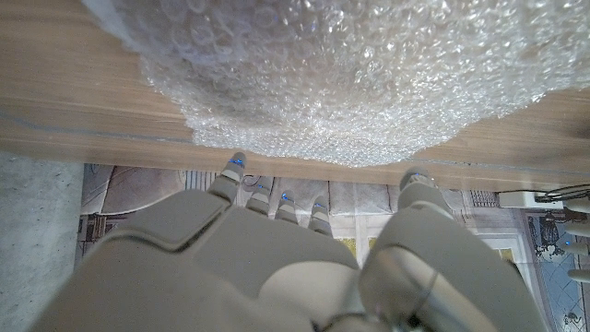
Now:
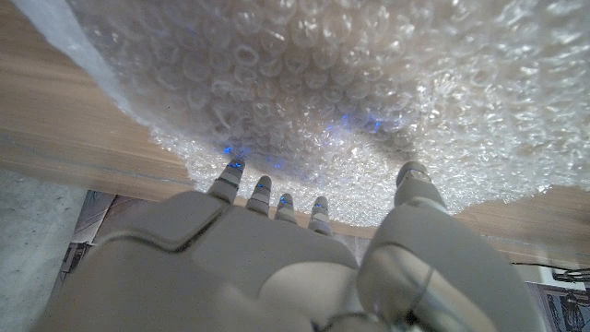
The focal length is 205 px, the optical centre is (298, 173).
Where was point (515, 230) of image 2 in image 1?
[503, 152]
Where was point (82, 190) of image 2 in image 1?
[78, 165]
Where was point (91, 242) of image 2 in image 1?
[100, 212]
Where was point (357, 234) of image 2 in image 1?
[355, 180]
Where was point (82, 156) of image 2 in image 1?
[71, 120]
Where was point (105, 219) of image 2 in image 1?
[109, 190]
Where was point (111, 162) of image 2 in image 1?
[102, 125]
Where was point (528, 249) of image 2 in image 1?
[514, 173]
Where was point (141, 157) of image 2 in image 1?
[133, 113]
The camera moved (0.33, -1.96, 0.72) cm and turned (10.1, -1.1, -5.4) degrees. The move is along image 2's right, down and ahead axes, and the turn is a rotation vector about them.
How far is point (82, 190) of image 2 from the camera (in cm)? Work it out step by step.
Match in image 1: (78, 165)
Lens distortion: small
With the camera's turn undone = (78, 165) rotated by (-10.1, 1.1, 5.4) degrees = (86, 181)
Parallax in y = 181 - 190 = -9 px, too small to triangulate
Depth by eye ~ 50.2 cm
